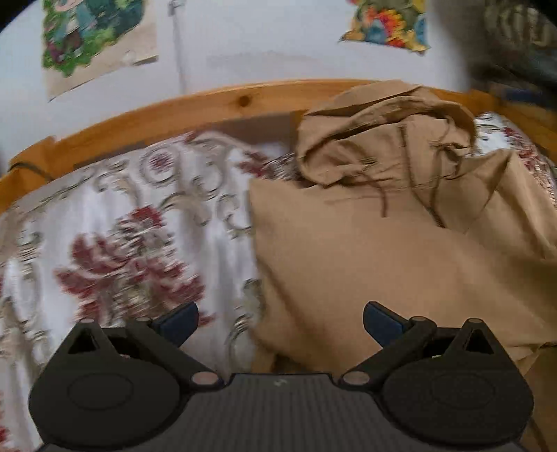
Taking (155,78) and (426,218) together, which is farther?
(155,78)

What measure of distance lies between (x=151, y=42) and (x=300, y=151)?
344 mm

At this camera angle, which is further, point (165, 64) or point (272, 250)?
point (165, 64)

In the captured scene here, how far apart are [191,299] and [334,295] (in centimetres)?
14.8

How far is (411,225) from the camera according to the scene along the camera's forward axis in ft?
1.00

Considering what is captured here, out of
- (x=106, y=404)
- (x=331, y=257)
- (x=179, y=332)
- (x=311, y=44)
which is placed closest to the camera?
(x=106, y=404)

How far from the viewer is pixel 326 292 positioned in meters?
0.26

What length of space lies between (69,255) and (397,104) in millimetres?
478

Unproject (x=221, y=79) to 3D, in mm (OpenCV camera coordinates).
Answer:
(-108, -292, 391)

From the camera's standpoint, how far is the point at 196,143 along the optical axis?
0.36 metres

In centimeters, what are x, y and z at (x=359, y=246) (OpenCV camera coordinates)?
(9.2, 0.6, 29.7)

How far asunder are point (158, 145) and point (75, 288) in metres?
0.24

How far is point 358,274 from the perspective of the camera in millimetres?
272

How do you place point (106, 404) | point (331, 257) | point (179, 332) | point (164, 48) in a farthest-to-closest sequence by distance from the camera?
1. point (164, 48)
2. point (331, 257)
3. point (179, 332)
4. point (106, 404)

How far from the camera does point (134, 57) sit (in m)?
0.32

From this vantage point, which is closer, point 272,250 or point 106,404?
point 106,404

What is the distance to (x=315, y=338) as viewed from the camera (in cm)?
22.0

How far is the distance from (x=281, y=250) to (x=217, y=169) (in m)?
0.16

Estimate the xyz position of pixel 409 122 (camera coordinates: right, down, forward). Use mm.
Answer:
(191, -175, 319)

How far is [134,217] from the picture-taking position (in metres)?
0.26

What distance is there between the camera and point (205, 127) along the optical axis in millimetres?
382

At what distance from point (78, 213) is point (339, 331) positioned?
30.8 cm

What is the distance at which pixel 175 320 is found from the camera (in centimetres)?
10.9
